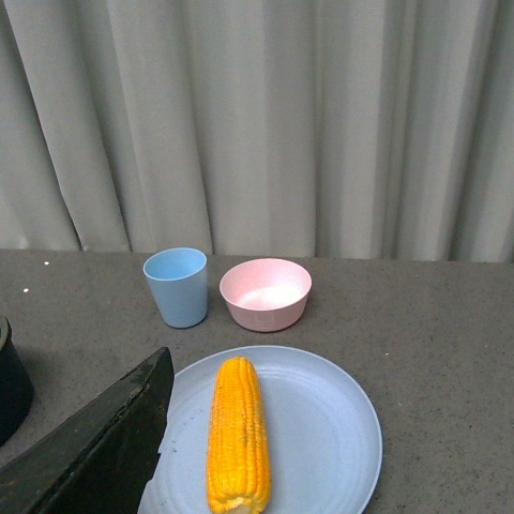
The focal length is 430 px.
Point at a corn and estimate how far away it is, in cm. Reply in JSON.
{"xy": [238, 466], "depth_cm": 32.9}
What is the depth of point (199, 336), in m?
0.540
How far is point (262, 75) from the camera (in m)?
0.561
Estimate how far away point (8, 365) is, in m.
0.403
